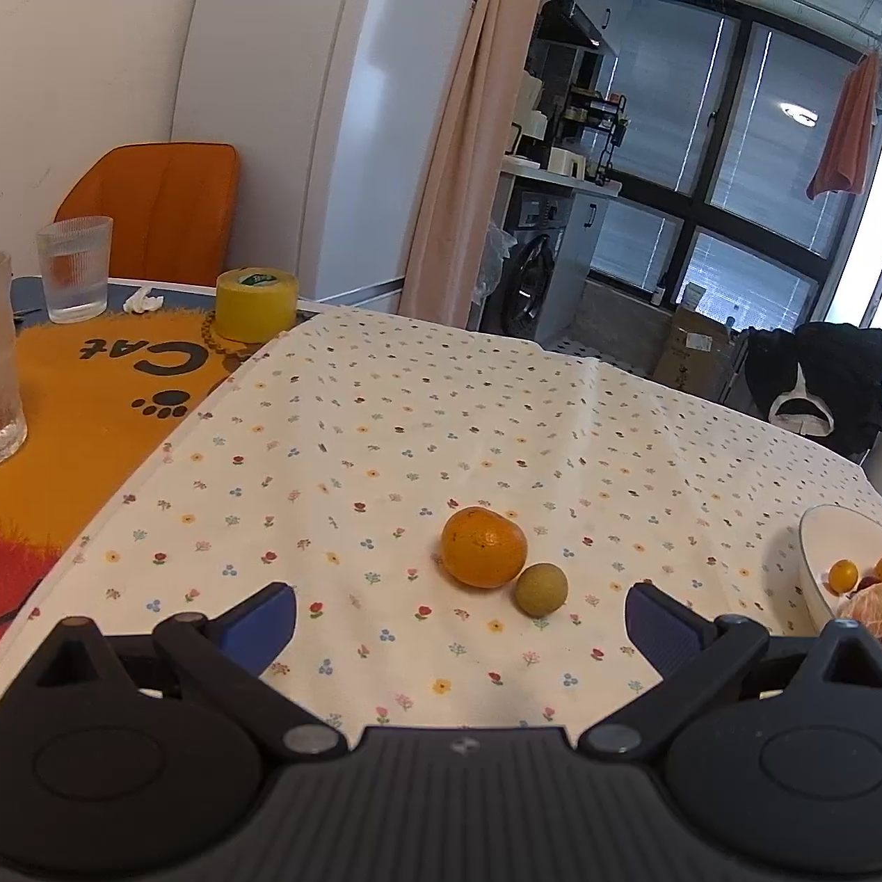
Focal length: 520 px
Tell me which is smaller in real life, the yellow tape roll or the small brownish-green round fruit near (x=543, y=585).
The small brownish-green round fruit.
Is the orange near (x=481, y=544) under 2 centimetres across? (yes/no)
No.
To bring the plate near (x=833, y=532) to the orange near (x=481, y=544), should the robot move it toward the left or the right side of the image?
Left.
quick depth q: does the orange near (x=481, y=544) need to go farther from the cam or closer to the cam to get to the yellow tape roll?
Farther.
Does the yellow tape roll have to shift right or left so it's in the horizontal middle of the photo?
Right.
